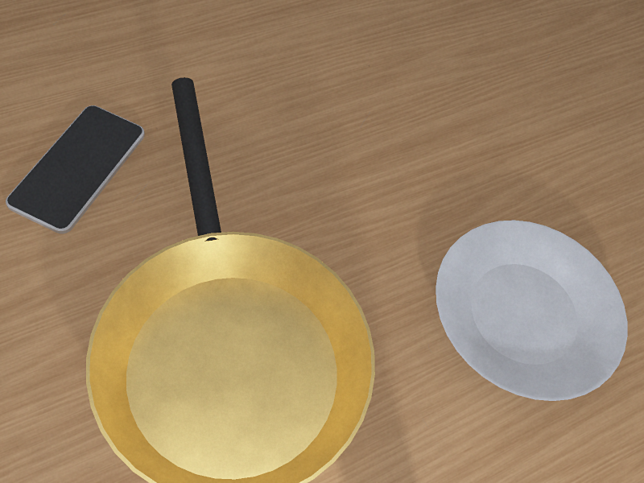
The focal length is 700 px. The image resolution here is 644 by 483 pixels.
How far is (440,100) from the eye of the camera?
0.819 meters

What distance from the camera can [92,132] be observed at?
72.4cm

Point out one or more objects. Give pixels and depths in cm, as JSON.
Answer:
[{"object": "phone", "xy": [76, 169], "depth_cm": 69.9}, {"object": "plate", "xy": [531, 310], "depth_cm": 68.8}, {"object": "pan", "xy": [228, 352], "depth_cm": 62.7}]

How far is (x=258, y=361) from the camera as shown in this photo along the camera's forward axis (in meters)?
0.627

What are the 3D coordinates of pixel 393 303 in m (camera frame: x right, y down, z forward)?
(0.069, 0.061, 0.677)

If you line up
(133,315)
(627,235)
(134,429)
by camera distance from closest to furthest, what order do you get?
(134,429) → (133,315) → (627,235)

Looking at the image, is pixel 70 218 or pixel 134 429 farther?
pixel 70 218

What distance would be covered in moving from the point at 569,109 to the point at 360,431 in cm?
47.7

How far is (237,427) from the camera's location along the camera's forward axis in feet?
1.953

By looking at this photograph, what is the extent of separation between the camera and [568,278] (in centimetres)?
70.7

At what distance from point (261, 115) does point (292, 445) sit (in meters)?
0.365

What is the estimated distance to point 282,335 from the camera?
2.106 feet

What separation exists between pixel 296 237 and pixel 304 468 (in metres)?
0.233

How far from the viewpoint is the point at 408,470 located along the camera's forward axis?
0.599m

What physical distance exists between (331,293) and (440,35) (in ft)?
1.350

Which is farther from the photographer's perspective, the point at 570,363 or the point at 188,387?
the point at 570,363

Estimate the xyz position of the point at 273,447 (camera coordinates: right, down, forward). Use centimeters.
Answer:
(-4.1, 17.5, 59.0)

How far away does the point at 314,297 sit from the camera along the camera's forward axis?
65.2cm
